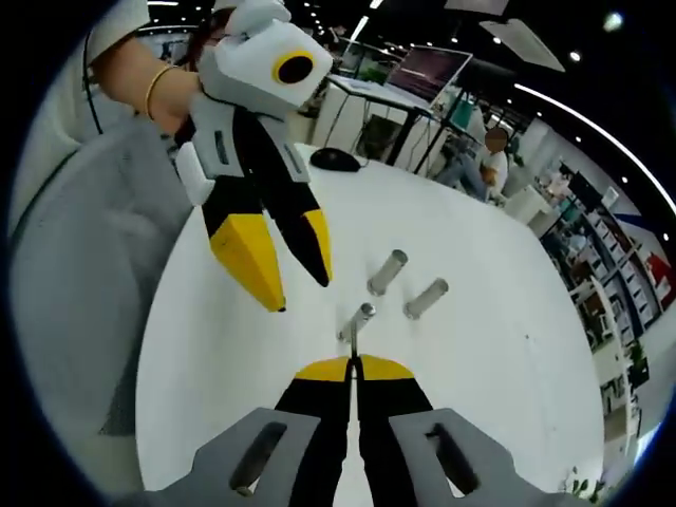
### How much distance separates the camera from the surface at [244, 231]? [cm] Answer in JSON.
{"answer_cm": 9.0}

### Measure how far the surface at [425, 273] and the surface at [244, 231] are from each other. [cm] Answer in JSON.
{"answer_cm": 29.4}

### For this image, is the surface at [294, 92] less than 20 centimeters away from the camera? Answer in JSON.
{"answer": true}

